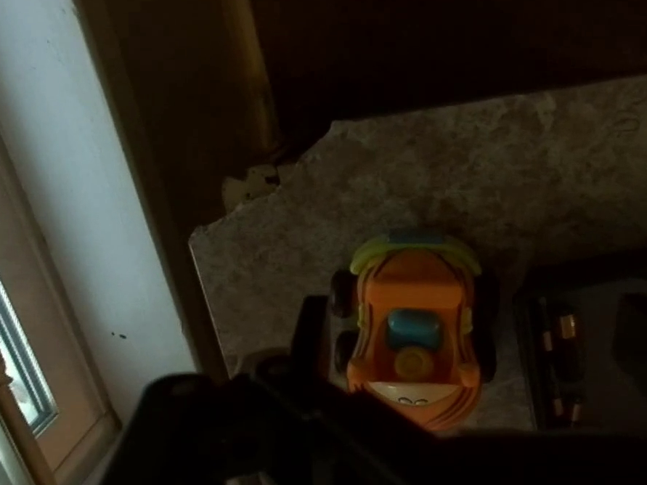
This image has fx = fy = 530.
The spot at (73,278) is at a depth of 42.8 centimeters.
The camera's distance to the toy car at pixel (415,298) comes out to 26.2 centimeters.
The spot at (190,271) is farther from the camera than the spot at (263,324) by 7.1 centimeters.
